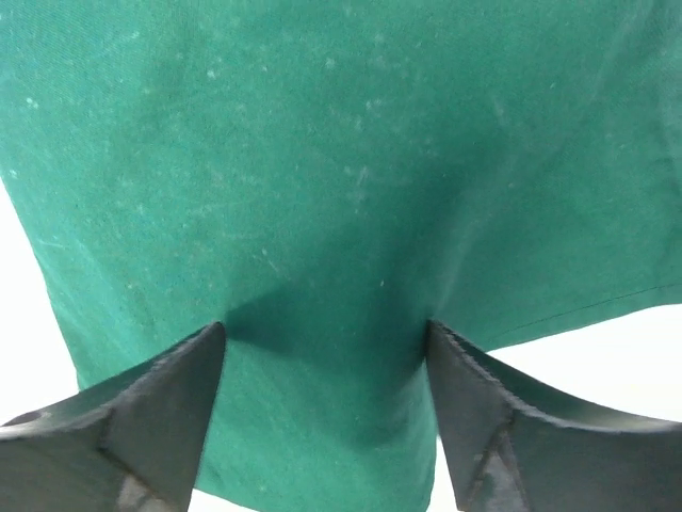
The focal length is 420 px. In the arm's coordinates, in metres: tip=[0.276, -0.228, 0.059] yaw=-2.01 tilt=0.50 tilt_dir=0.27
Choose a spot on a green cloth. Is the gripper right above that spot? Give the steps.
Green cloth: pixel (321, 176)
Where the gripper would land: (324, 328)
Offset right in the image ≈ 0.002 m
Offset up in the image ≈ 0.056 m
Image right, in the arm's axes = (cos(yaw), sin(yaw)) = (cos(-2.01), sin(-2.01)) = (-0.425, -0.905)
Image up, in the arm's axes = (-sin(yaw), cos(yaw)) = (0.905, -0.425)
Move = offset right × image right + offset up × image up = 0.002 × (-0.425, -0.905) + 0.056 × (0.905, -0.425) = (0.050, -0.026) m
Target = tip + move = (0.276, -0.228) + (0.050, -0.026) = (0.326, -0.254) m
Distance to move = √(0.050² + (-0.026)²) = 0.056 m
Lined up (within 0.02 m)? 0.056 ≥ 0.02, so no
